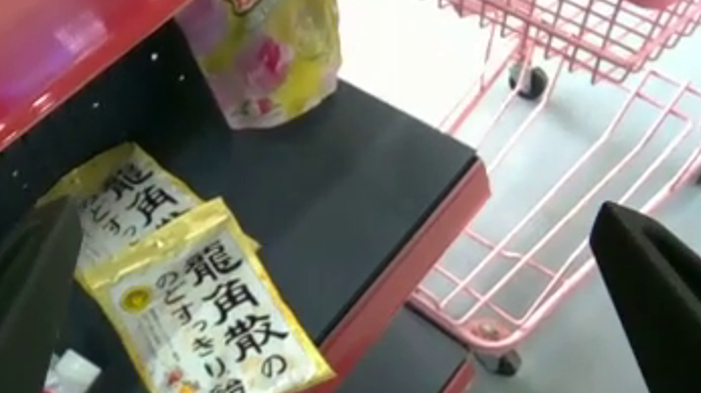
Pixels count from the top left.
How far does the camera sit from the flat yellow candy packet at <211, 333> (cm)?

50.5

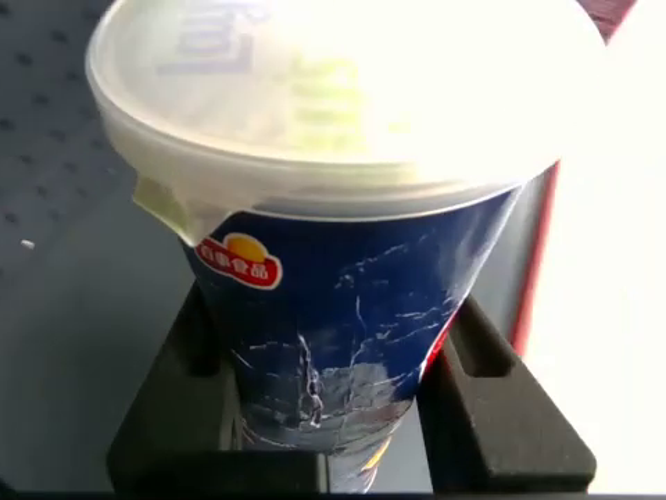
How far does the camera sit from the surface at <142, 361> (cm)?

25.5

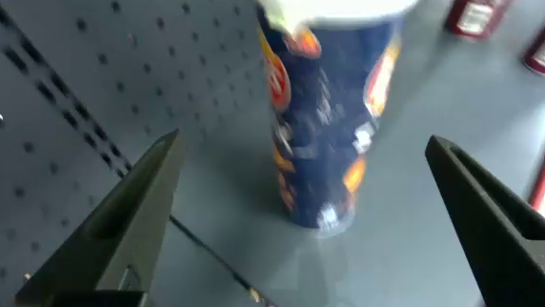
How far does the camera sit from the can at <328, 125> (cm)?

15.3

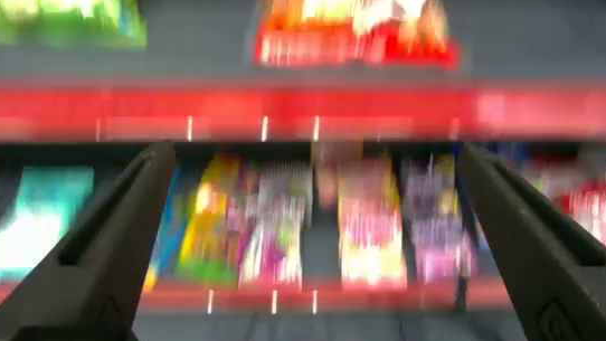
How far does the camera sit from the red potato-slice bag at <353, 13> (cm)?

29.5

